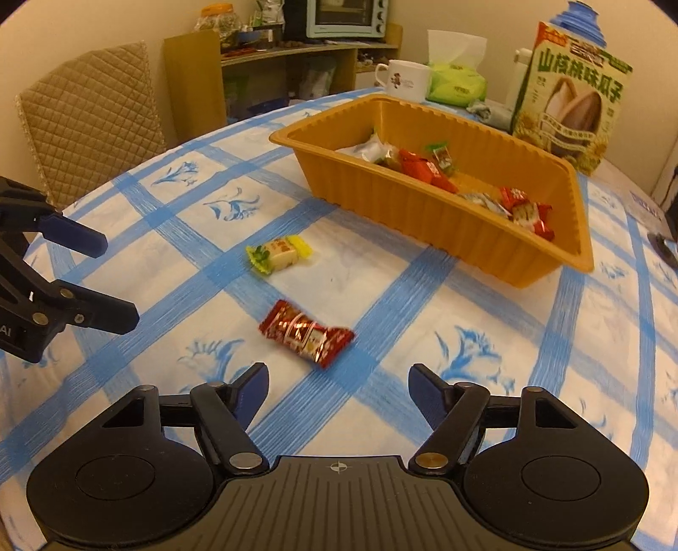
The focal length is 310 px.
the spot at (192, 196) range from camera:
296 mm
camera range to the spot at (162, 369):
176 mm
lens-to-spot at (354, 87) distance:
1090 mm
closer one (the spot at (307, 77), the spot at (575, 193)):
the spot at (575, 193)
